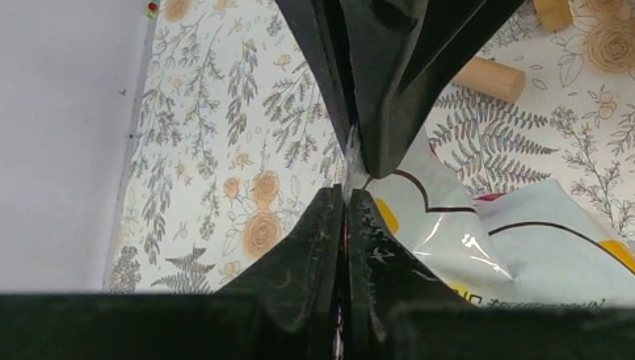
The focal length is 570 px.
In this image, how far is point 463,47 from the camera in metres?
0.141

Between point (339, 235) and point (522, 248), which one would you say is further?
point (522, 248)

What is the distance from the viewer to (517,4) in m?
0.134

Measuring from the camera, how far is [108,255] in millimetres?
592

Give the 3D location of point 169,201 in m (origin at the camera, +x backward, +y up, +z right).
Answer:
(-0.560, -0.020, -0.142)

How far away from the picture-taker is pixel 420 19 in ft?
0.292

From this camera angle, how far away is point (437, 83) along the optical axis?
146 millimetres

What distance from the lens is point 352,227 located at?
0.377 feet

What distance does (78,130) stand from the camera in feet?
1.928

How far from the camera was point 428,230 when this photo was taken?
19.5 cm

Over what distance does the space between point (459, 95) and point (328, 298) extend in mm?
366

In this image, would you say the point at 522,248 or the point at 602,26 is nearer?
the point at 522,248

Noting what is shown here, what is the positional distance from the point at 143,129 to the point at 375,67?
535 mm

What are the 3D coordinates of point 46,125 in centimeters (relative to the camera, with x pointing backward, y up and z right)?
(-55.9, 5.4, -26.2)

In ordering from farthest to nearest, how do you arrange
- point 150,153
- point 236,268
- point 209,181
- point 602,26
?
point 150,153 > point 209,181 > point 236,268 > point 602,26

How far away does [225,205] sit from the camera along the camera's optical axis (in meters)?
0.523

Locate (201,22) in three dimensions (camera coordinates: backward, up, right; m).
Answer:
(-0.595, 0.167, -0.122)

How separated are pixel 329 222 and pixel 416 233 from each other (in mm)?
83

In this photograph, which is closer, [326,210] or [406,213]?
[326,210]

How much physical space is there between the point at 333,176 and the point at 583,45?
21.5 cm

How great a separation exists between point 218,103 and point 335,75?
0.447 m

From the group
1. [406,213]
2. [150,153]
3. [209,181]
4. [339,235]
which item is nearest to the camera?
[339,235]

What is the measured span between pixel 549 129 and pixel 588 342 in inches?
14.99
